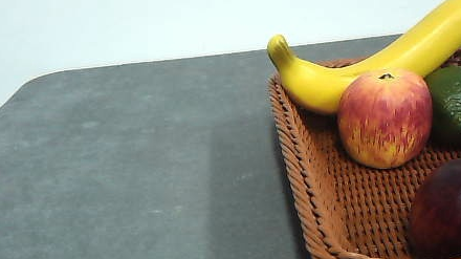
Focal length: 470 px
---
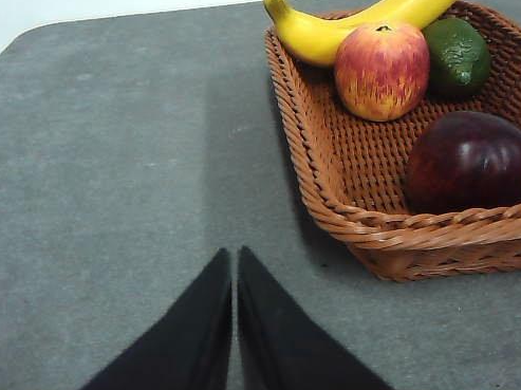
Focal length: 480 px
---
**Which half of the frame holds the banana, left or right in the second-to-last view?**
right

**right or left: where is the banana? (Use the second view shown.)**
right

